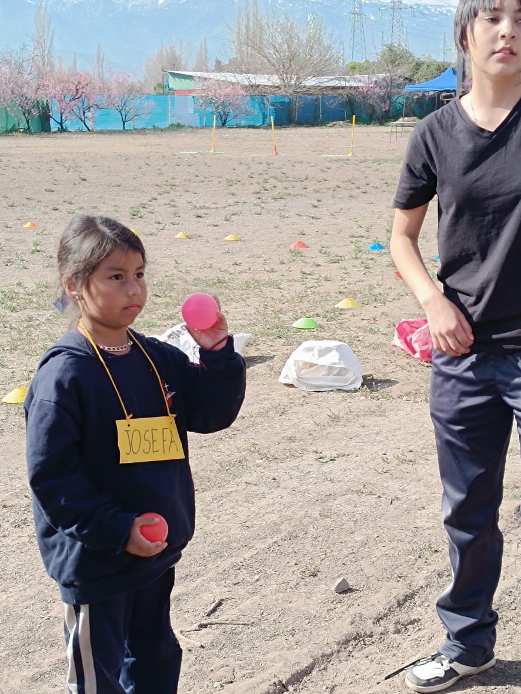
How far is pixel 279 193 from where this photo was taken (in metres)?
16.0

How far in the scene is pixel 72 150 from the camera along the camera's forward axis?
95.0 ft

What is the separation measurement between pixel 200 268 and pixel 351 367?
4093 millimetres

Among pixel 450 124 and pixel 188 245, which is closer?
pixel 450 124

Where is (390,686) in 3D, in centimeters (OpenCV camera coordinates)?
(40, 104, 266)

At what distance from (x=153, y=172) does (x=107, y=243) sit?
18.7 metres

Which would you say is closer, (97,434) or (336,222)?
(97,434)

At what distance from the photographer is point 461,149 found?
92.3 inches

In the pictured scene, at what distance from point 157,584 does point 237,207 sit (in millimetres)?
12413

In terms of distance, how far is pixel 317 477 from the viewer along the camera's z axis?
13.8 ft

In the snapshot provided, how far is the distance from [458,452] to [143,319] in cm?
488

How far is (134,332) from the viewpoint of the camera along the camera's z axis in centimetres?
228

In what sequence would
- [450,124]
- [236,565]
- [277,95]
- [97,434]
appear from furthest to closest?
1. [277,95]
2. [236,565]
3. [450,124]
4. [97,434]

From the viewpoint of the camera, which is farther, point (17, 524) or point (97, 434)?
point (17, 524)

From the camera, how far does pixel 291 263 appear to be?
9.38 m

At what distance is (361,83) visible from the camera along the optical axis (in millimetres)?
61280

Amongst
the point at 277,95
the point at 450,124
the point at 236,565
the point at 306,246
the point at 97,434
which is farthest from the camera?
the point at 277,95

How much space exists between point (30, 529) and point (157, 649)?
1681 millimetres

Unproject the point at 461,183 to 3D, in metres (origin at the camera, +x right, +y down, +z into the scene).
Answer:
(0.54, -0.44, 2.35)

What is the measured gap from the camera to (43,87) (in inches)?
1993

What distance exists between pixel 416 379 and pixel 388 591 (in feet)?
8.56

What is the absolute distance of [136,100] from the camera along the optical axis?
175 ft

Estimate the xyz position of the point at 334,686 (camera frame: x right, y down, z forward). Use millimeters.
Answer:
(228, 1038, 2669)
